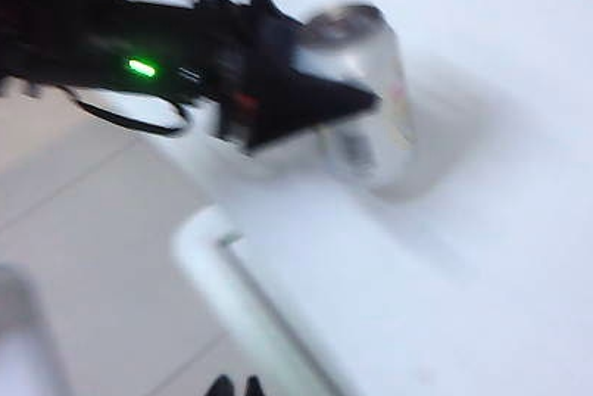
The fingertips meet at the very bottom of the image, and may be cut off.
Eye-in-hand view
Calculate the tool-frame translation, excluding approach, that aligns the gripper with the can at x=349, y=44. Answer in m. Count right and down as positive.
(+0.033, +0.083)
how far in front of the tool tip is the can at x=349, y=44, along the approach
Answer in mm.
296
